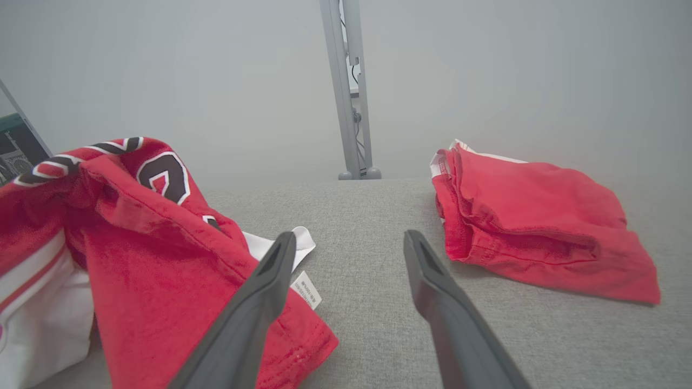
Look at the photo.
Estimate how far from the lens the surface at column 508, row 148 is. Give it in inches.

~25.3 in

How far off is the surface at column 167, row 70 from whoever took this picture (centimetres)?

~64.9 cm

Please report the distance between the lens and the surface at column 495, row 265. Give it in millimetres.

~197 mm

